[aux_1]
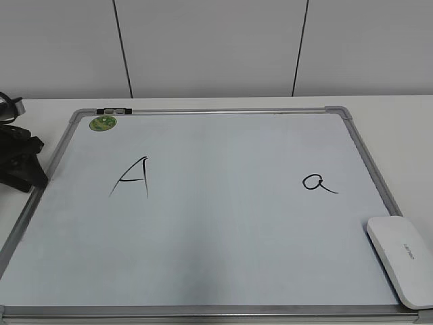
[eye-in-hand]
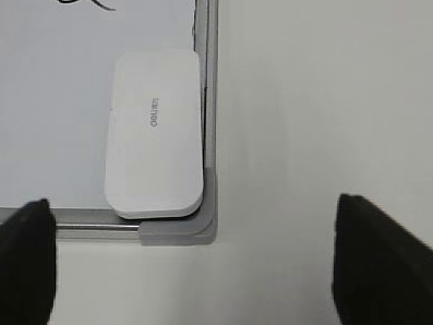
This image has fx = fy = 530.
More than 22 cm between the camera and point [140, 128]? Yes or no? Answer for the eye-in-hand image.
yes
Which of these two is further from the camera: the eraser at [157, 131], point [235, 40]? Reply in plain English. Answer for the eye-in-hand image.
point [235, 40]
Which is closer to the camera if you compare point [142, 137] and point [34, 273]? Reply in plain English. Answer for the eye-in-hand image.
Going with point [34, 273].
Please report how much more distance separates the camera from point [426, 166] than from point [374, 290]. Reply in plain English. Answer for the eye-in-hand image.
Roughly 27.4 cm farther from the camera.
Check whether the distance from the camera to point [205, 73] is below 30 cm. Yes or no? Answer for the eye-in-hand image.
no
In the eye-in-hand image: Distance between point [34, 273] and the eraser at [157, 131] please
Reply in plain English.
About 24.3 cm apart.
